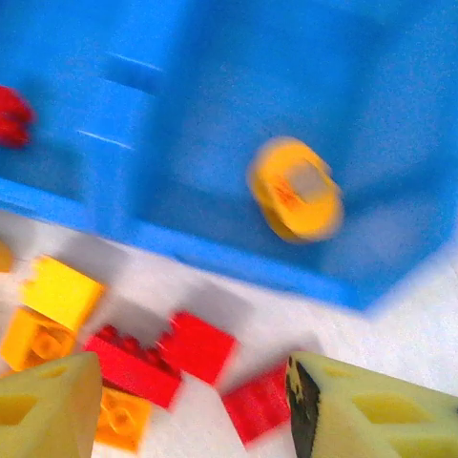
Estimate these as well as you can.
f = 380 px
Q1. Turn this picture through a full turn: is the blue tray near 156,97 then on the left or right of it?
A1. left

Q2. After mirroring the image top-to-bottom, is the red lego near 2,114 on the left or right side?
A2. left

